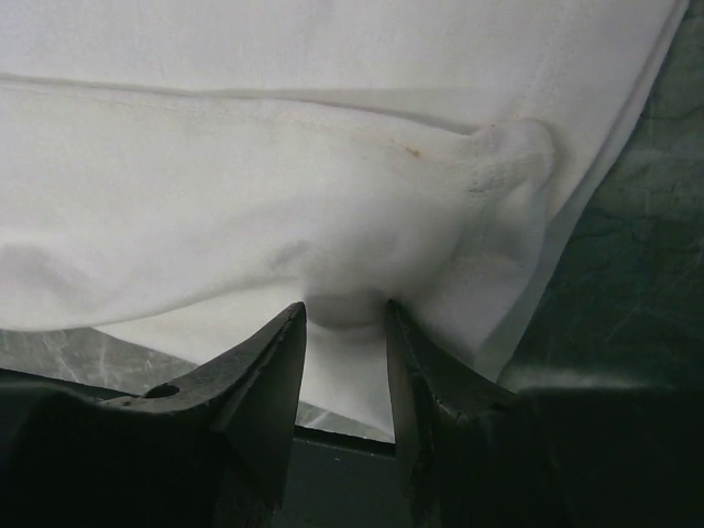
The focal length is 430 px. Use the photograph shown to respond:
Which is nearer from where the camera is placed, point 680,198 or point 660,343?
point 680,198

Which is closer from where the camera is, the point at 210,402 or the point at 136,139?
the point at 210,402

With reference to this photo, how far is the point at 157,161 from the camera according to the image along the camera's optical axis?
0.461 feet

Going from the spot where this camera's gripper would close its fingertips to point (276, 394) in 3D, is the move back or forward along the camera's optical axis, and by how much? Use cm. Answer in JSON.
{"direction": "back", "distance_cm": 4.5}

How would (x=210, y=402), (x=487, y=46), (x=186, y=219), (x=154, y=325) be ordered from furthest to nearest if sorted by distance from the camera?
(x=154, y=325)
(x=186, y=219)
(x=487, y=46)
(x=210, y=402)

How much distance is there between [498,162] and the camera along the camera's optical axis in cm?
11.2

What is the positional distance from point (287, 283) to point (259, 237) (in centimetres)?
2.0

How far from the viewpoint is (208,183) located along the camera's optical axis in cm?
13.9

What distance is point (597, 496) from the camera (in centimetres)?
2.9

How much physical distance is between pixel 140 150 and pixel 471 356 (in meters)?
0.130

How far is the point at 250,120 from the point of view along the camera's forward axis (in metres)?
0.127

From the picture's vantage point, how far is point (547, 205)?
11.7 cm

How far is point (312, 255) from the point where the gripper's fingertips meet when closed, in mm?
25

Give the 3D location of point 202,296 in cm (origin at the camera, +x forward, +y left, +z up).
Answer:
(16.1, 5.9, -1.3)

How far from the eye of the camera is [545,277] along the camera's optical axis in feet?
0.425

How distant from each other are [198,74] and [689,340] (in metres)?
0.166

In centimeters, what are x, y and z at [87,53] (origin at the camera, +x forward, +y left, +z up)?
(12.9, 8.3, 6.3)

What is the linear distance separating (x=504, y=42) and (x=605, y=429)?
96 mm

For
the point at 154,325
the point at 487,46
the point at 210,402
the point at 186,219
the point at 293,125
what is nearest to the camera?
the point at 210,402

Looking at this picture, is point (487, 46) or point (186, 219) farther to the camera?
point (186, 219)

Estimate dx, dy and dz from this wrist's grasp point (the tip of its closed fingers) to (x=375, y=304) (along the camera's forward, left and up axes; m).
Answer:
(-0.004, -0.010, 0.004)

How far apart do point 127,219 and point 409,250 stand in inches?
3.99

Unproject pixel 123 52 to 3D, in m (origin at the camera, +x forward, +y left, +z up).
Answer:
(0.127, 0.070, 0.062)

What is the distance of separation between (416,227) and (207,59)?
76mm

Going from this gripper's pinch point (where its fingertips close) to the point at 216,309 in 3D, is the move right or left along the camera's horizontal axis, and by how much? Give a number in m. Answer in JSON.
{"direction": "left", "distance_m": 0.051}

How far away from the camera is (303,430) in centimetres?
19.9

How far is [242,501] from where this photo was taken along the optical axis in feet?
0.254
